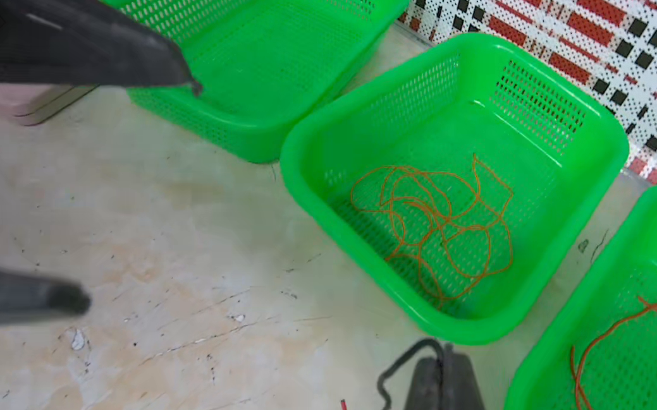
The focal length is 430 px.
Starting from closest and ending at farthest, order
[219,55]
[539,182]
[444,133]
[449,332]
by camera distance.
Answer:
[449,332] < [539,182] < [444,133] < [219,55]

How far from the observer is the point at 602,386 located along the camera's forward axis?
0.38 meters

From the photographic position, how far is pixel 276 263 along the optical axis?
0.46 meters

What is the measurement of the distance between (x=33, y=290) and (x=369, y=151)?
17.00 inches

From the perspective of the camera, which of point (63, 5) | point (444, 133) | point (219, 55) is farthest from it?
point (219, 55)

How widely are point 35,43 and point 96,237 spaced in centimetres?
37.4

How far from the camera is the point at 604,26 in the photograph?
0.50 meters

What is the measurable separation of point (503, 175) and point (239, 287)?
33.5 centimetres

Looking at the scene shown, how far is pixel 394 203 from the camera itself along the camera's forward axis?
0.49 metres

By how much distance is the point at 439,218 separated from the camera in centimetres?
48.7

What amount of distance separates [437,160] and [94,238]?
36.4 centimetres

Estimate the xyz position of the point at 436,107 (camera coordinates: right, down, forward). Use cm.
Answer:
(15.4, -12.9, 57.2)

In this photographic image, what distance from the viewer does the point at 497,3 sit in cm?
60.0

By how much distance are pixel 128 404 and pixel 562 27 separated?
638mm

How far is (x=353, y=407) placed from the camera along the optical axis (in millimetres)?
388

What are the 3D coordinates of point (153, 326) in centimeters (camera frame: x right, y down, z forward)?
(-13.9, 9.3, 42.6)

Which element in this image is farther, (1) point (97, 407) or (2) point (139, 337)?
(2) point (139, 337)

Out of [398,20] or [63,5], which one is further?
[398,20]

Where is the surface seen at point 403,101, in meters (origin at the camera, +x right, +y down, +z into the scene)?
(0.095, -0.120, 0.512)

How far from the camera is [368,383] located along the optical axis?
0.40 meters

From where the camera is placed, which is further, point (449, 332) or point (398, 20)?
point (398, 20)

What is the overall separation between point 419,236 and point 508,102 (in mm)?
248

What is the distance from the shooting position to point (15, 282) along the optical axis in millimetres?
103
